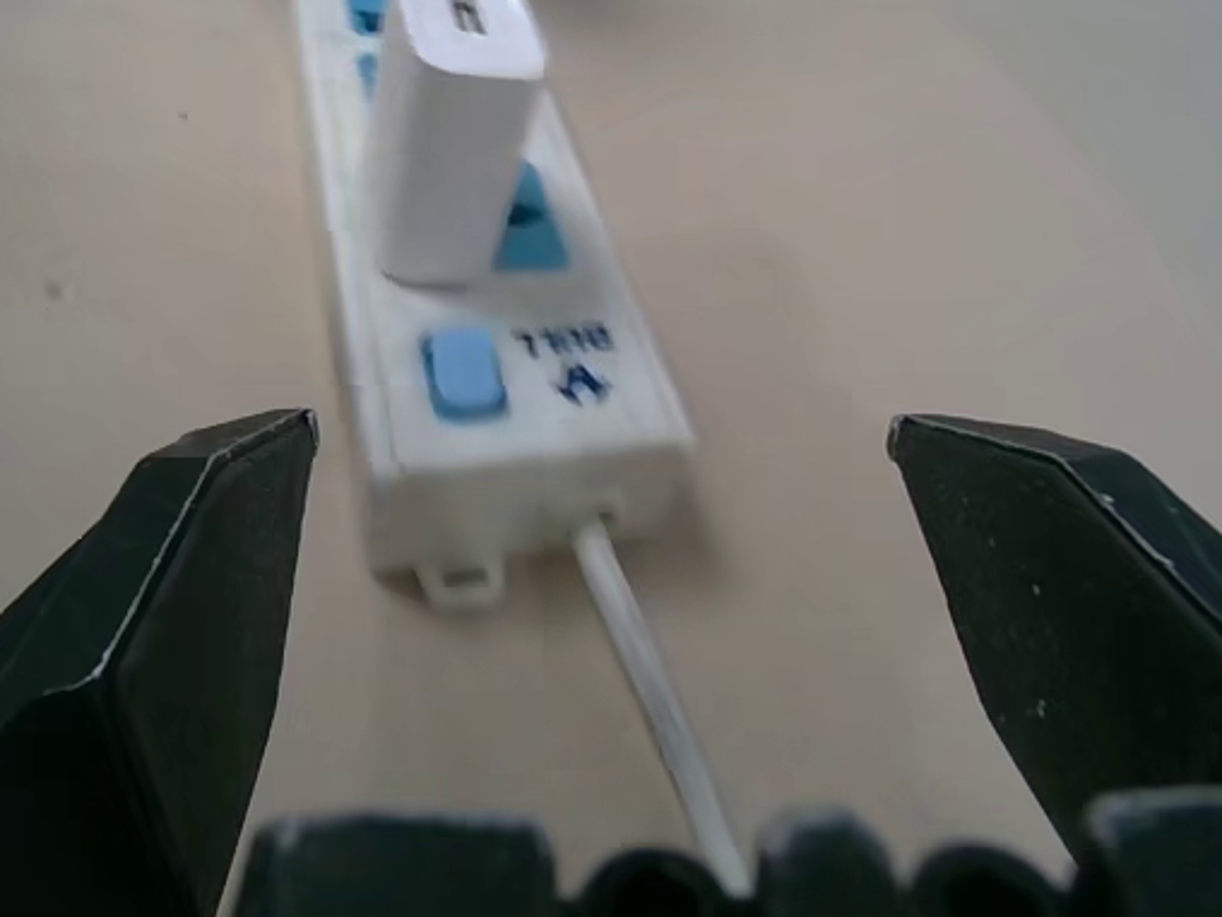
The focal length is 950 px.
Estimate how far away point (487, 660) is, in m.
0.17
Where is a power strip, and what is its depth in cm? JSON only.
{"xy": [499, 395], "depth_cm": 16.6}
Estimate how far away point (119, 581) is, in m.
0.06
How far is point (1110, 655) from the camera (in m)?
0.07
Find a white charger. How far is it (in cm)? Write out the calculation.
Position in the image: (453, 119)
Opposite edges: (374, 110), (530, 128)
Span in pixels = √((530 − 374)² + (128 − 110)²) = 157 px
True span ≈ 2.8 cm
Distance = focal length × true span ÷ span in pixels = 950 × 2.8 ÷ 157 = 16.9 cm
